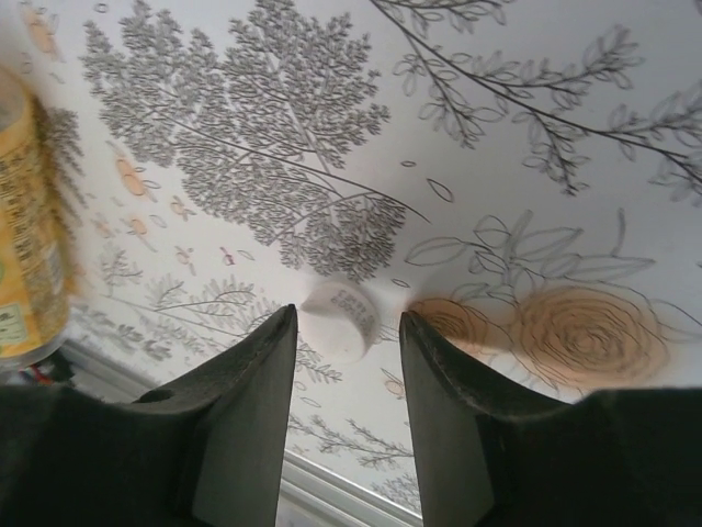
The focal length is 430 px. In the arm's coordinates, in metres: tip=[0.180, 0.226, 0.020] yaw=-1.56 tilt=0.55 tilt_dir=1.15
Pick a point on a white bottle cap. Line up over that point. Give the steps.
White bottle cap: at (341, 318)
Going straight down, the gripper lands at: (348, 317)
Offset right in the image ≈ -0.001 m
Offset up in the image ≈ 0.001 m
Image right, in the arm's axes = (cos(yaw), sin(yaw)) = (cos(-1.56), sin(-1.56)) = (0.011, -1.000)
Image up, in the arm's axes = (-sin(yaw), cos(yaw)) = (1.000, 0.011)
Move = offset right * image right + offset up * image up = -0.001 * (0.011, -1.000) + 0.001 * (1.000, 0.011) = (0.001, 0.001) m
Target = tip + move = (0.180, 0.226) + (0.001, 0.001) = (0.181, 0.227) m
Distance to move = sqrt(0.001^2 + 0.001^2) = 0.001 m
Lined up to begin with (within 0.02 m)? 0.001 < 0.02, so yes
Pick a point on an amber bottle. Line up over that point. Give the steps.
Amber bottle: at (26, 254)
Going straight down, the gripper lands at: (348, 317)
Offset right in the image ≈ -0.162 m
Offset up in the image ≈ -0.015 m (measured in the arm's xy plane; from this camera angle, the point appears above the landing spot)
Image right, in the arm's axes = (cos(yaw), sin(yaw)) = (cos(-1.56), sin(-1.56)) = (0.011, -1.000)
Image up, in the arm's axes = (-sin(yaw), cos(yaw)) = (1.000, 0.011)
Move = offset right * image right + offset up * image up = -0.162 * (0.011, -1.000) + (-0.015) * (1.000, 0.011) = (-0.017, 0.162) m
Target = tip + move = (0.180, 0.226) + (-0.017, 0.162) = (0.163, 0.388) m
Distance to move = sqrt((-0.017)^2 + 0.162^2) = 0.163 m
Lined up to begin with (within 0.02 m)? 0.163 >= 0.02, so no
